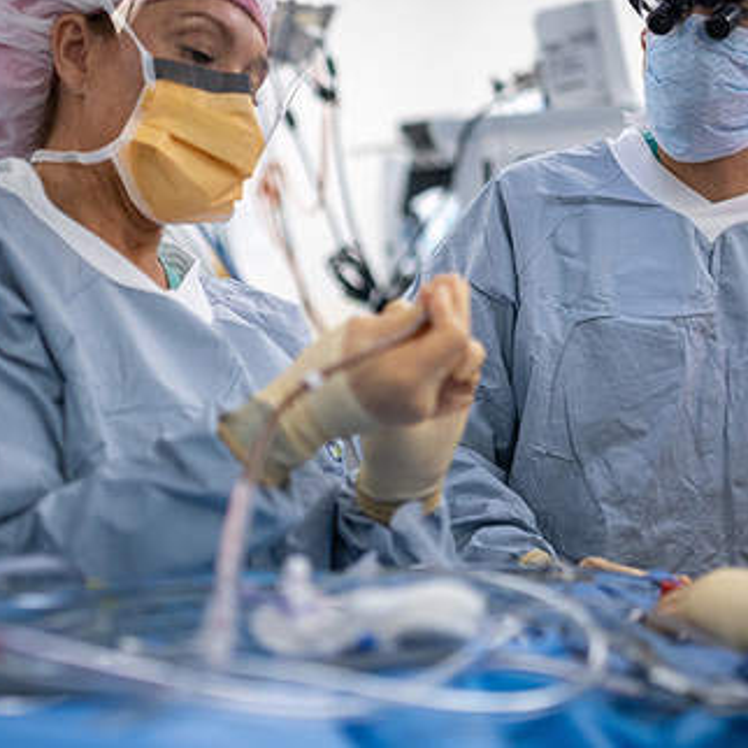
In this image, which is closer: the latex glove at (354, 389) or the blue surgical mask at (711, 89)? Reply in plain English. Out of the latex glove at (354, 389) and the blue surgical mask at (711, 89), closest to the camera is the latex glove.
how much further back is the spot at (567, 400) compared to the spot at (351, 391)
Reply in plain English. The spot at (567, 400) is more remote from the camera than the spot at (351, 391) by 0.44 m.
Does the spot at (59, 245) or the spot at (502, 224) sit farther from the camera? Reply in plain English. Of the two, the spot at (59, 245) and the spot at (502, 224), the farther is the spot at (502, 224).
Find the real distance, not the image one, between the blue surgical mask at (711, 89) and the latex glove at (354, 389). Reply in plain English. A string stretched from the blue surgical mask at (711, 89) to the latex glove at (354, 389) would measure 0.65 m.
